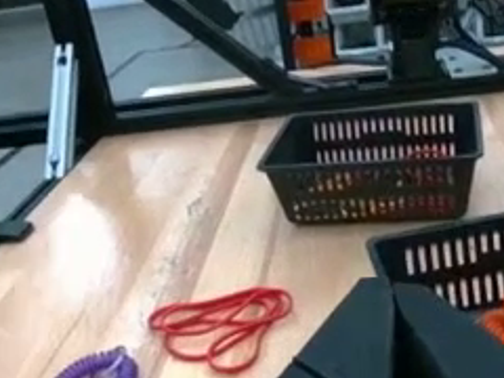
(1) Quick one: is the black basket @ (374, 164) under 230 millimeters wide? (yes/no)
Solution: yes
